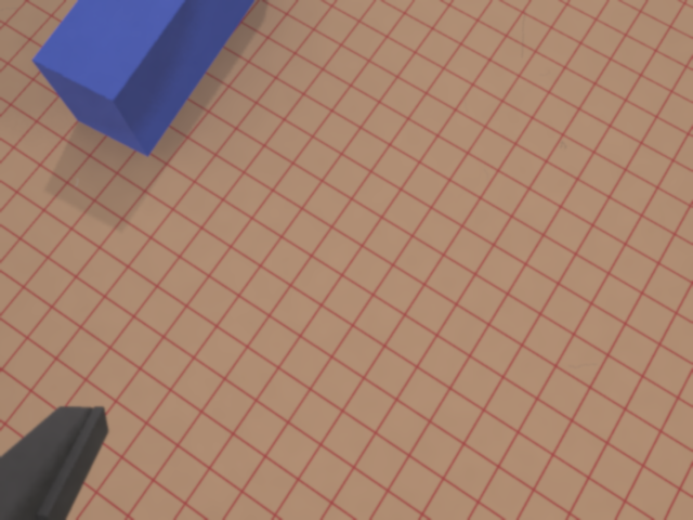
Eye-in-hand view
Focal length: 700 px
Query: Tell me the distance from the camera to the spot at pixel <518, 282>. Answer in a sentence.
Result: The range from the camera to the spot at pixel <518, 282> is 24.6 centimetres.
Query: Give me the depth of the block at <135, 61>. Answer in a sentence.
Result: The range from the camera to the block at <135, 61> is 22.6 centimetres.
Query: From this vantage point, how far off is the spot at pixel <620, 146>? Answer in a sentence.
Result: Looking through the camera, the spot at pixel <620, 146> is about 26.1 centimetres away.
Query: From where the camera is, is the spot at pixel <246, 418> the more distant one compared to the spot at pixel <680, 42>?
Result: no
Query: how far away is the spot at pixel <600, 480> from the camera in this shot
Answer in a sentence.
Result: The distance between the lens and the spot at pixel <600, 480> is 22.6 centimetres.
Query: Depth to the spot at pixel <229, 413>, please. Tell me briefly.
Result: The spot at pixel <229, 413> sits 23.3 centimetres from the camera.
Query: Less than 10 centimetres from the camera: is that where the spot at pixel <211, 289> is?
Result: no
